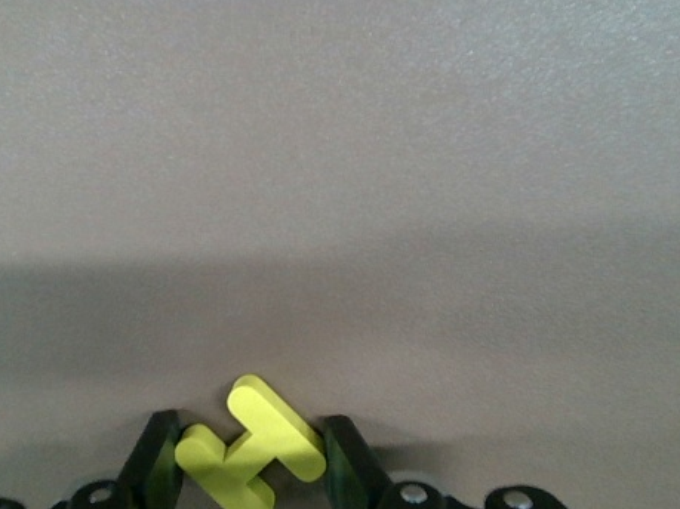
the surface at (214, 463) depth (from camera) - 15 cm
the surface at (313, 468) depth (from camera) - 15 cm
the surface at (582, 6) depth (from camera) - 14 cm
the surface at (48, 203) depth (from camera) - 15 cm
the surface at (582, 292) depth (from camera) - 15 cm
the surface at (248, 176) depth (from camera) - 15 cm
